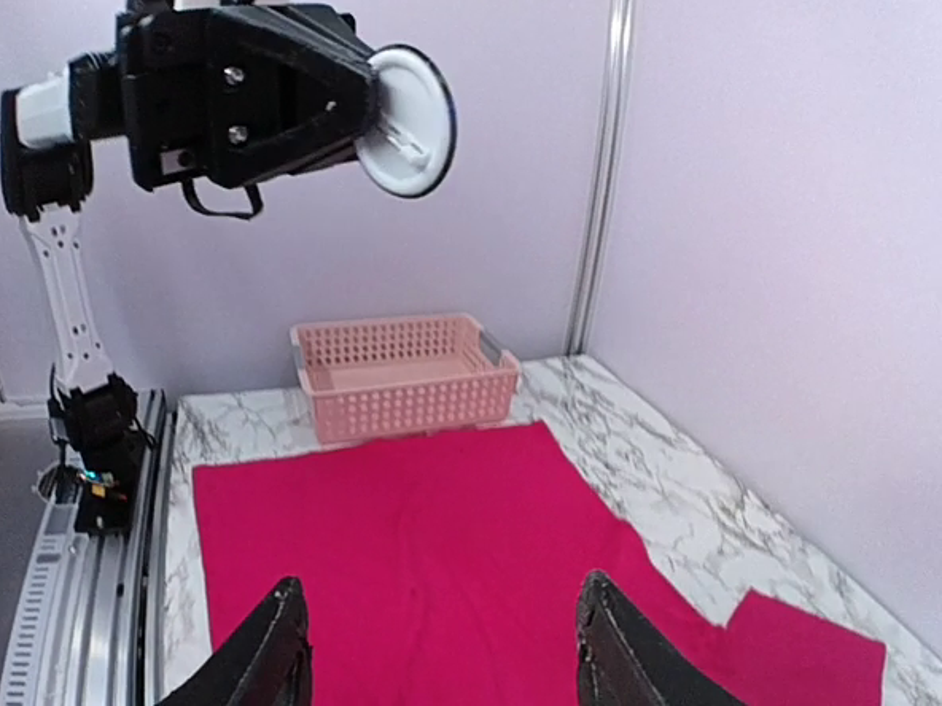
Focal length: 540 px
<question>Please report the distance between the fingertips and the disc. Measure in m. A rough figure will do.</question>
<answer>0.11 m away.</answer>
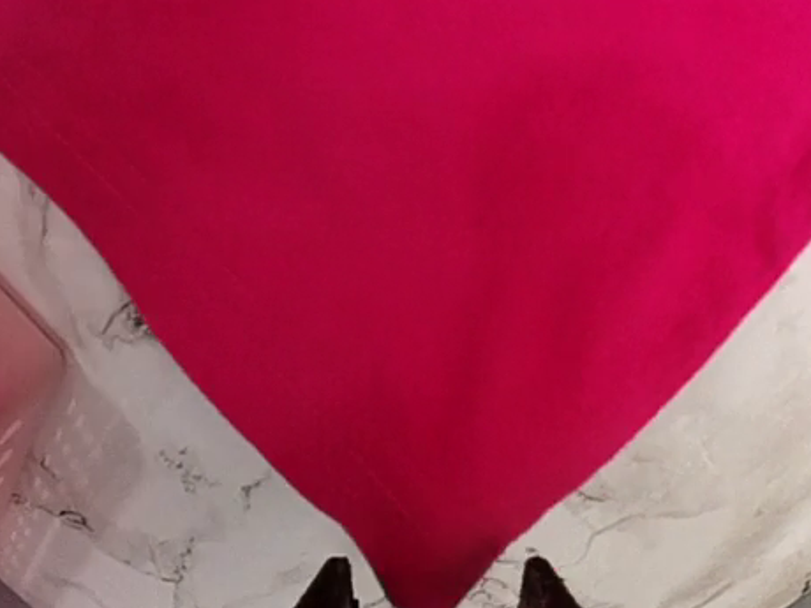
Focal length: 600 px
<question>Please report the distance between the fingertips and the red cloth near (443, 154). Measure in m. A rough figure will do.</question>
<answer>0.07 m away.</answer>
